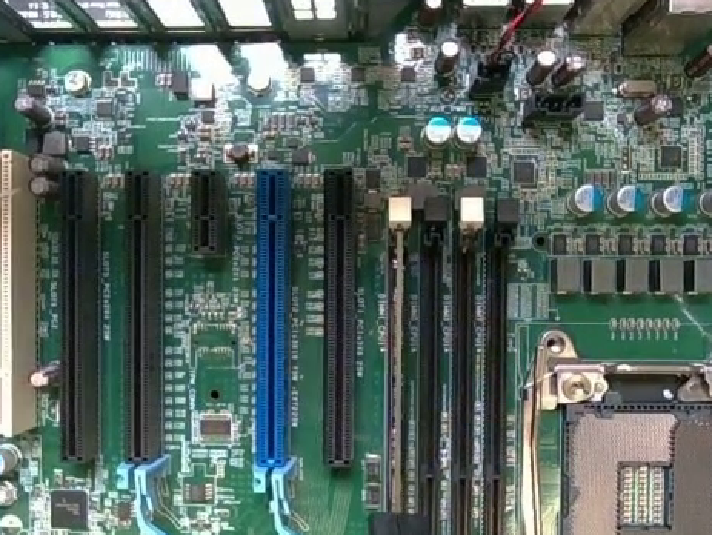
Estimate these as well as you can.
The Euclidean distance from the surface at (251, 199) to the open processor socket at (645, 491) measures 15.5 cm.
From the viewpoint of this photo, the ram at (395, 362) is 18.8 cm away.
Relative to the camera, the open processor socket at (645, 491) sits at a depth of 18.5 cm.
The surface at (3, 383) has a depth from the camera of 17.6 cm.
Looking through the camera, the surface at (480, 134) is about 18.5 cm away.
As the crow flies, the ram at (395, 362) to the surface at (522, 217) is 6.0 cm.
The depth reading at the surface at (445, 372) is 18.9 cm.
